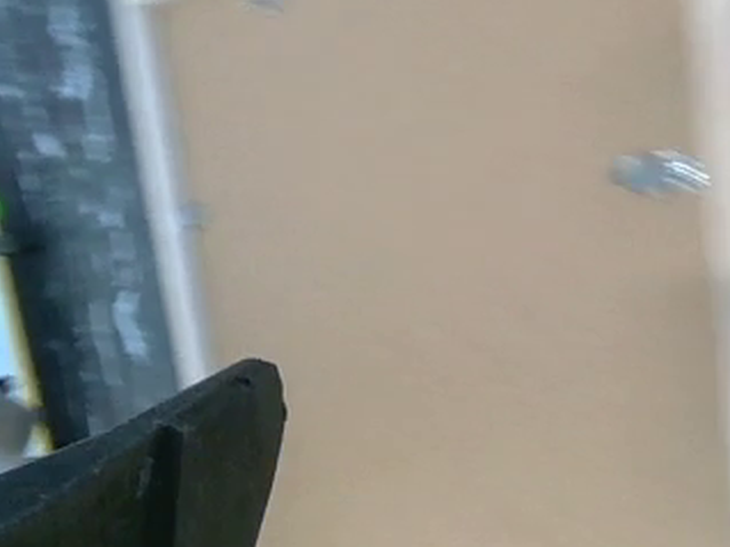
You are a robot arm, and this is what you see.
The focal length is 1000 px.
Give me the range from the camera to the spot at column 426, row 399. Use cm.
approximately 34.3 cm
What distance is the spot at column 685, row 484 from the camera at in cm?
approximately 24.6 cm
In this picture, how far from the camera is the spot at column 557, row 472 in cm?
approximately 29.0 cm
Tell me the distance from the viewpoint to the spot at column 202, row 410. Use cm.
approximately 12.6 cm
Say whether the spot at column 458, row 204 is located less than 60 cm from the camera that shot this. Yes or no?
yes
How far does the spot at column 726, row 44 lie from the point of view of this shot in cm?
approximately 20.0 cm
